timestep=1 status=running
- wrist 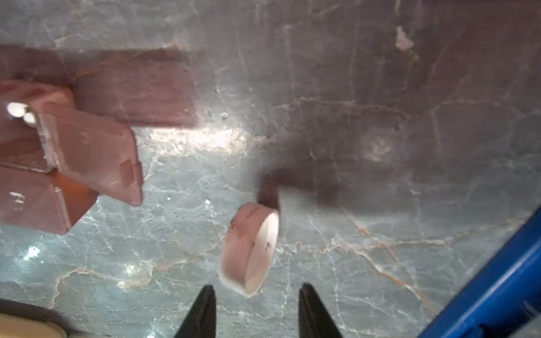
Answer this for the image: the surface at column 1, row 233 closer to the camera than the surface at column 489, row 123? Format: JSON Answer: {"result": false}
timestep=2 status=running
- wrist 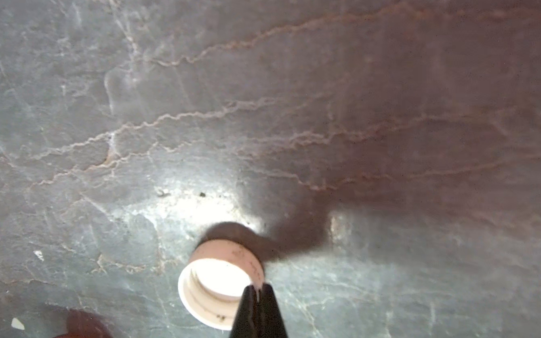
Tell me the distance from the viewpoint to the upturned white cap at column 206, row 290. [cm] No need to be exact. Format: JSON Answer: {"result_cm": 11}
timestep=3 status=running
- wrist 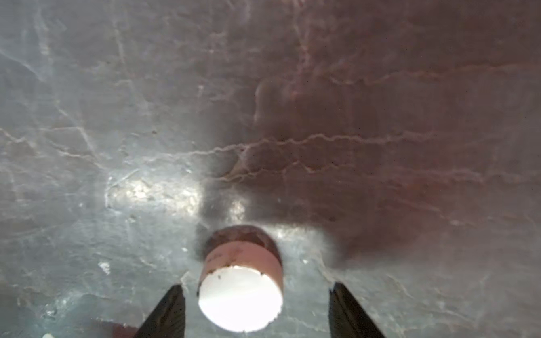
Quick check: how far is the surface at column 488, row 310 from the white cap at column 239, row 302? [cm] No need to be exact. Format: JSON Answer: {"result_cm": 10}
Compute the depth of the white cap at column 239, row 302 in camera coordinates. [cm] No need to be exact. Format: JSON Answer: {"result_cm": 10}
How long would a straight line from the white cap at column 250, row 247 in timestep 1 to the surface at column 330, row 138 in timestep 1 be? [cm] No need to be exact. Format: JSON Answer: {"result_cm": 5}
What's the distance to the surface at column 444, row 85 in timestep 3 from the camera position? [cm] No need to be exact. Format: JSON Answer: {"result_cm": 8}
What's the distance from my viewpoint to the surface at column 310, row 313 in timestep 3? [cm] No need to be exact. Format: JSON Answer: {"result_cm": 12}
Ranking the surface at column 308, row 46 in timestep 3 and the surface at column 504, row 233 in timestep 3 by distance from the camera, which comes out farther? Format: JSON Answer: {"result": "surface at column 504, row 233 in timestep 3"}
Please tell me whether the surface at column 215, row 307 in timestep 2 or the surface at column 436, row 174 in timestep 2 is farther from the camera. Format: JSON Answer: {"result": "surface at column 215, row 307 in timestep 2"}
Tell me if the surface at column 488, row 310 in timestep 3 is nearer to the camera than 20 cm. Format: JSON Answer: {"result": true}
